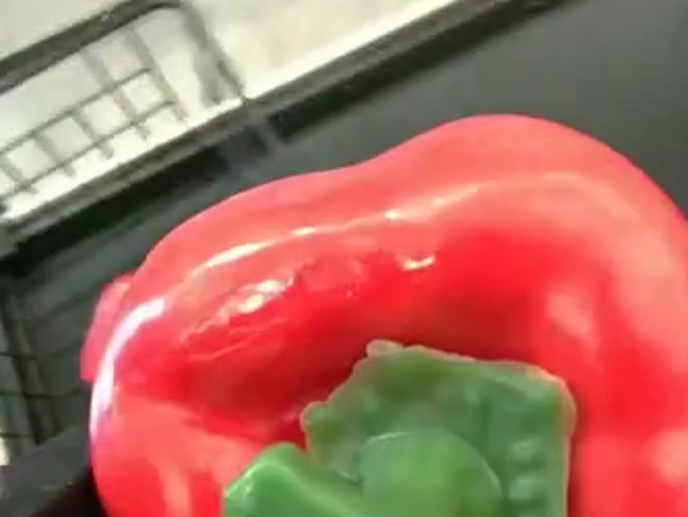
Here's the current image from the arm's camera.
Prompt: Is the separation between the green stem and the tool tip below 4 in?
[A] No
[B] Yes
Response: [B]

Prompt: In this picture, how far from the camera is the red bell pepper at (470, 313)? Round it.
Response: 3 in.

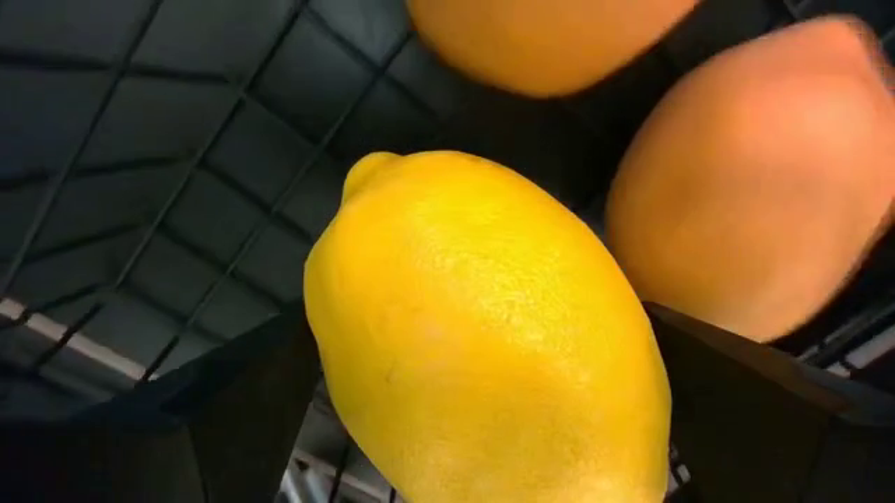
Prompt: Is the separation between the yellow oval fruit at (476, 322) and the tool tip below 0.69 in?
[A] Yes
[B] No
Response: [B]

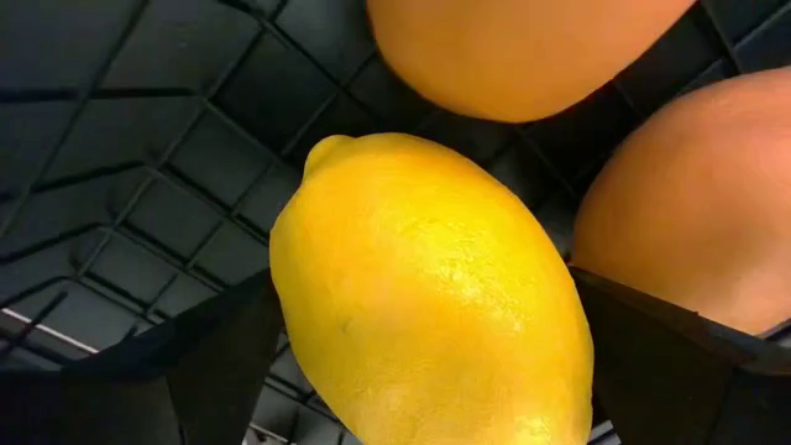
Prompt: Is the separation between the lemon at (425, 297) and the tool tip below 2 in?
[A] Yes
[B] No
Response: [A]

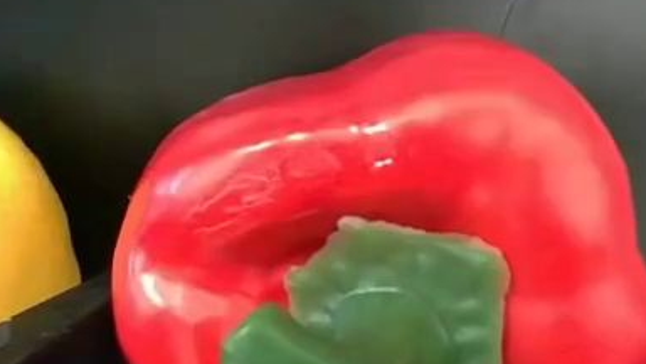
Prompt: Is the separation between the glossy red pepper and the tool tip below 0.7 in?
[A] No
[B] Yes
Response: [A]

